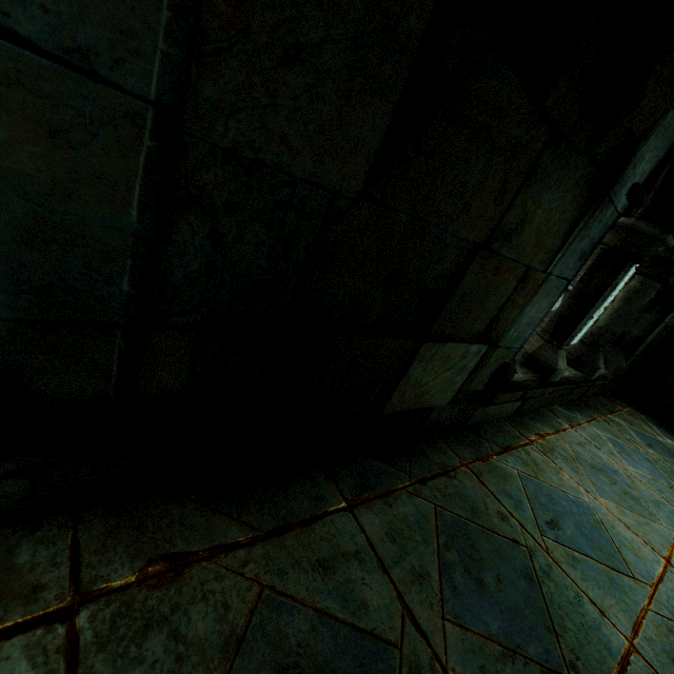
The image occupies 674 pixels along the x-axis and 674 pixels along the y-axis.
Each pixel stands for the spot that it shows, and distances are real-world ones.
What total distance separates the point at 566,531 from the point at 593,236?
1.50m

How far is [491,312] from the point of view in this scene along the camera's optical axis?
5.08 feet

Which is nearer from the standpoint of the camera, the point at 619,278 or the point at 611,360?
the point at 619,278

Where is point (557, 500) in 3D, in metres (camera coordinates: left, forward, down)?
(-1.28, 1.95, 0.95)

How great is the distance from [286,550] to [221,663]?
1.07 feet

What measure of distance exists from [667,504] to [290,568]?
2.94 m

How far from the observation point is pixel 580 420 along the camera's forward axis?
127 inches

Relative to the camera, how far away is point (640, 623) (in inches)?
56.2

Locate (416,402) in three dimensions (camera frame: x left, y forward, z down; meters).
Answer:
(-0.40, 1.69, 0.33)

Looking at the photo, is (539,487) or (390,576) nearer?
(390,576)

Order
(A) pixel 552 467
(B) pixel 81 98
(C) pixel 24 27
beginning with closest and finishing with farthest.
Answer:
(C) pixel 24 27 → (B) pixel 81 98 → (A) pixel 552 467

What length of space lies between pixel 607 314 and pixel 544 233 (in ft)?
7.91

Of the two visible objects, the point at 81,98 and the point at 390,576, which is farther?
the point at 390,576

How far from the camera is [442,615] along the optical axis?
1127 millimetres

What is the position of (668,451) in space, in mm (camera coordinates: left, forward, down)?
(-3409, 3469, 1176)

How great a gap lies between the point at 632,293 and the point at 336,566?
3.41 meters

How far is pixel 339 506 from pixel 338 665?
1.57 ft

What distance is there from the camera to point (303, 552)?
112 centimetres

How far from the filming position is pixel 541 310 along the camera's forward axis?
1812 millimetres

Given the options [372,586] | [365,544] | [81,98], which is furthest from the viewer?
[365,544]

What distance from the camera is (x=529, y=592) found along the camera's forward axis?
1.34 m

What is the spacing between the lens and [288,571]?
1.05 meters

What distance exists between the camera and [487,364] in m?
1.86
